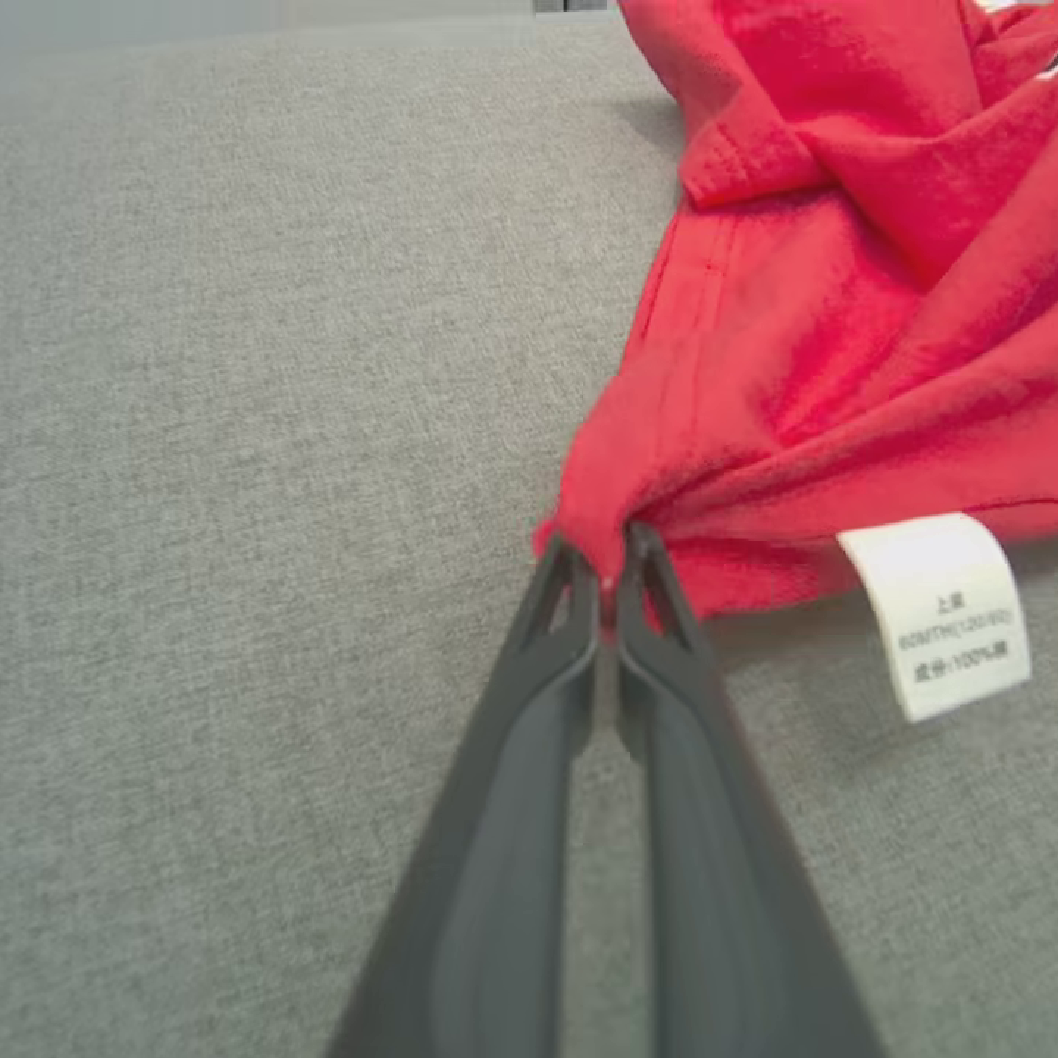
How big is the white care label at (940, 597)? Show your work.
Actual span ≈ 3.0 cm
Edge pixels: (913, 521), (978, 700)
Apparent span = √((978 - 913)² + (700 - 521)²) = 190 px
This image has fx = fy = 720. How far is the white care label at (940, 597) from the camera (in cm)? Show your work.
Distance = focal length · actual span / apparent span = 720 · 3.0 / 190 = 11.4 cm
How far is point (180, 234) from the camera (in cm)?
20.3
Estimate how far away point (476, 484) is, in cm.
15.8
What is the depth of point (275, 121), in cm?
24.8
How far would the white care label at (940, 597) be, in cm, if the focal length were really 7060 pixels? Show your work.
Distance = focal length · actual span / apparent span = 7060 · 3.0 / 190 = 111.5 cm
